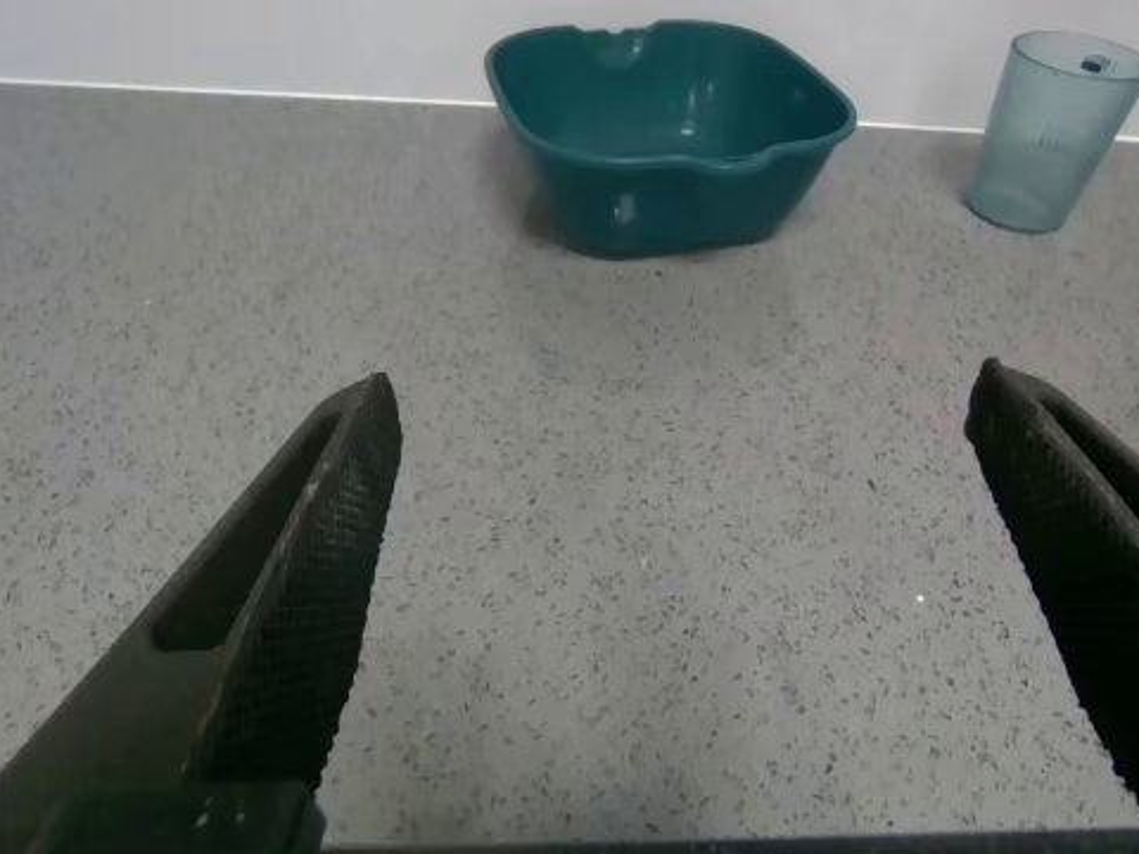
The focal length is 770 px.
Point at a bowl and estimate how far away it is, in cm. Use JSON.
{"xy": [677, 119], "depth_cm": 58.1}
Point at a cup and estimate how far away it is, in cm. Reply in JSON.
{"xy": [1073, 74], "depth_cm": 45.0}
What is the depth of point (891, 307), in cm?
45.8
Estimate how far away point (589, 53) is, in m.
0.548
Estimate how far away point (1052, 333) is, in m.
0.446
